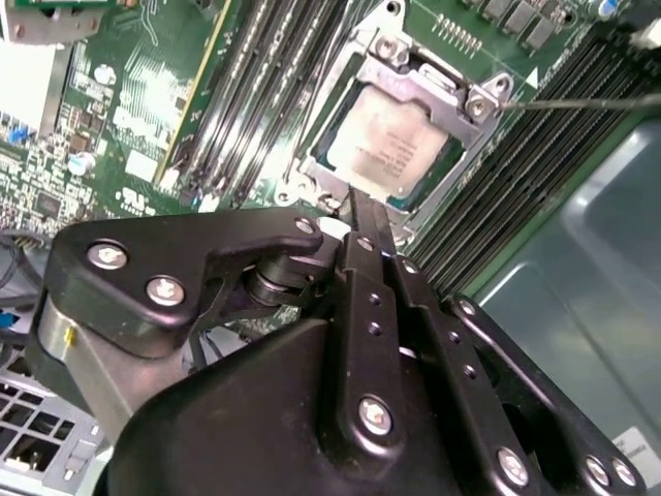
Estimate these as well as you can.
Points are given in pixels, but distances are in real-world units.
The straight-line distance between pixel 573,109 and pixel 486,179 is 0.05 metres.
The direct distance between pixel 242,158 and pixel 368,472 works out to 0.16 metres.
The depth of pixel 486,179 is 0.19 metres.
Pixel 413,292 has a depth from the camera of 0.12 metres.
The segment joining pixel 413,292 and pixel 248,305 has a length of 0.05 metres.
How much farther pixel 248,305 is than pixel 368,472 from the camera: 0.05 metres.
The camera is separated from pixel 247,213 by 0.11 metres.
